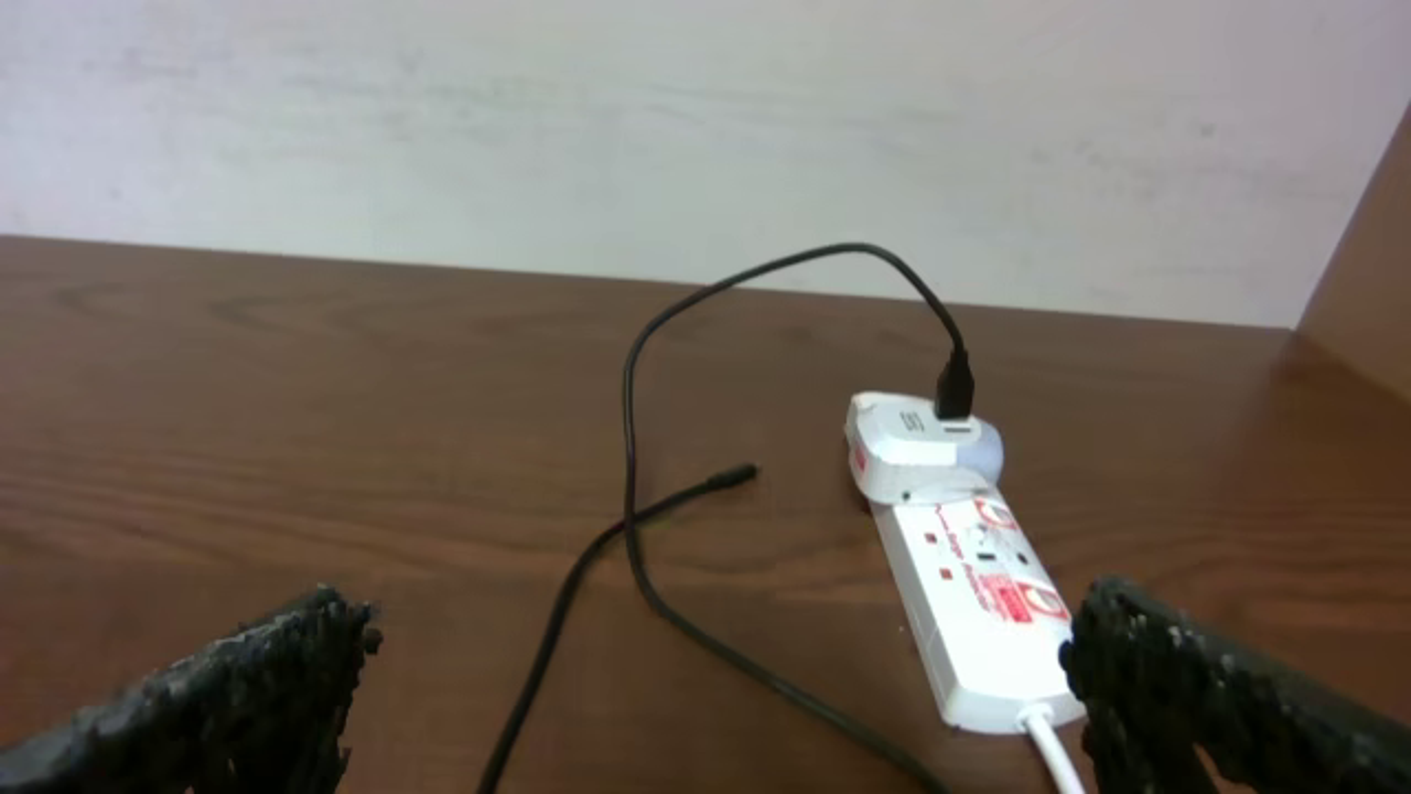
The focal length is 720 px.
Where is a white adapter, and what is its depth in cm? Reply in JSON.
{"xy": [986, 614], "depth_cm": 28.8}
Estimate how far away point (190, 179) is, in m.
0.572
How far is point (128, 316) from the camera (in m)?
0.512
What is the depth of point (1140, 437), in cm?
46.2
